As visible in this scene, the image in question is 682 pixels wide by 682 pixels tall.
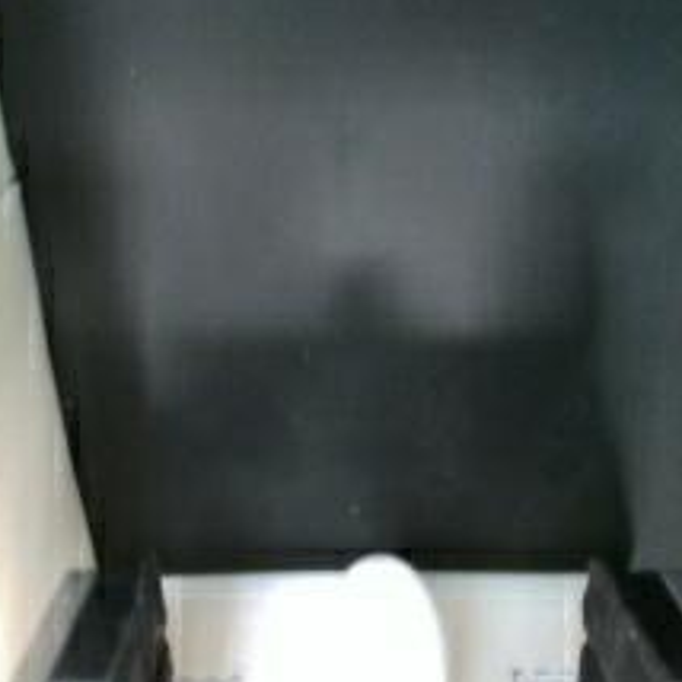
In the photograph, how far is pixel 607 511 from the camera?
10.3cm

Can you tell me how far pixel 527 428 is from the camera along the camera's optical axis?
0.096 metres

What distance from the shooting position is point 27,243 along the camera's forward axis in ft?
0.268

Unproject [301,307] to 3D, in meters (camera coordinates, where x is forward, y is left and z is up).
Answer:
(0.087, 0.007, 0.003)

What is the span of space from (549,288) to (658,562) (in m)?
0.050

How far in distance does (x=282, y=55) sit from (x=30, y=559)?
2.48 inches

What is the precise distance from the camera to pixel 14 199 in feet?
0.257

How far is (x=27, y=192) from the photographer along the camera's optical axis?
3.14 inches

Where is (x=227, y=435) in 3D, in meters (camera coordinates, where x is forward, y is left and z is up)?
(0.095, 0.021, -0.010)

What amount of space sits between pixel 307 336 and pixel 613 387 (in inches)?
2.22

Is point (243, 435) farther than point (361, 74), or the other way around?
point (243, 435)

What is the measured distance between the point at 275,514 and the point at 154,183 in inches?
1.72

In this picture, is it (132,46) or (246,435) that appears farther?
(246,435)

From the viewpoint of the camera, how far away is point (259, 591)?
0.309 ft

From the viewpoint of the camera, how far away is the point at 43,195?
8.0 cm

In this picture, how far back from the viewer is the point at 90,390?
9.2 centimetres

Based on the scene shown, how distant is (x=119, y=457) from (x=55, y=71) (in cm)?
4.1

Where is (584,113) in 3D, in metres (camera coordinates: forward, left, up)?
(0.077, -0.037, 0.019)

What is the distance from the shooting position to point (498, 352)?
9.0 cm

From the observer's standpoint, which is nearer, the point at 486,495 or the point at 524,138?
the point at 524,138
